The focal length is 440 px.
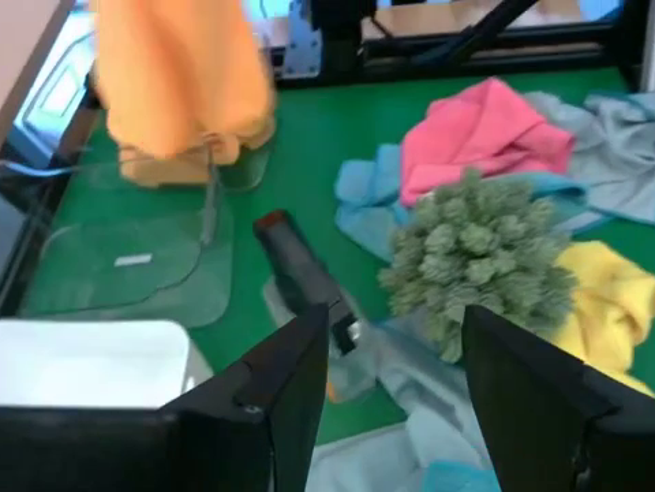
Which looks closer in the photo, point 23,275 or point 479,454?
point 479,454

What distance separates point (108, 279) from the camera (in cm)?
48.9

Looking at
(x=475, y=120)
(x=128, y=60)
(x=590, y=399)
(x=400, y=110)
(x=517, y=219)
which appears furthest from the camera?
(x=400, y=110)

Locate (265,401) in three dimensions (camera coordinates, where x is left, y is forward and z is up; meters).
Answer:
(0.009, 0.062, -0.022)

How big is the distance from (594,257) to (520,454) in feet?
1.202

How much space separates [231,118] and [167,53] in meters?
0.093

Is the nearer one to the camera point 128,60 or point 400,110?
point 128,60

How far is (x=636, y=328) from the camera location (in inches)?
13.34

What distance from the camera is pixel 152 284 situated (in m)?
0.479

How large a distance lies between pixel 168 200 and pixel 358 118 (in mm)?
258

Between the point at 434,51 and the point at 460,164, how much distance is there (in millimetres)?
204

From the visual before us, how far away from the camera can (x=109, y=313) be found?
46.7 centimetres

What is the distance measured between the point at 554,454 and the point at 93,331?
393 mm

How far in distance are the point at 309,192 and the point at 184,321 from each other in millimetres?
198

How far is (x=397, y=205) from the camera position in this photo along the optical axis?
0.467 metres

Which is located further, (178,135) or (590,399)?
(178,135)

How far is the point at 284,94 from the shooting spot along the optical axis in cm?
61.2

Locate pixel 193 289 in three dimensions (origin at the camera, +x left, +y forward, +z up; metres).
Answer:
(0.141, 0.470, -0.045)

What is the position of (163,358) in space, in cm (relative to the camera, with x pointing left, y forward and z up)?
(15.7, 42.7, -10.8)

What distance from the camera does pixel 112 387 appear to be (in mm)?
422

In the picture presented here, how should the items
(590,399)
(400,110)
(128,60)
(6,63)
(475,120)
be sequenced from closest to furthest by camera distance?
(590,399)
(128,60)
(475,120)
(400,110)
(6,63)

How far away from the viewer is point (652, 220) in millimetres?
437

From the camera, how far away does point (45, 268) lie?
0.508 m
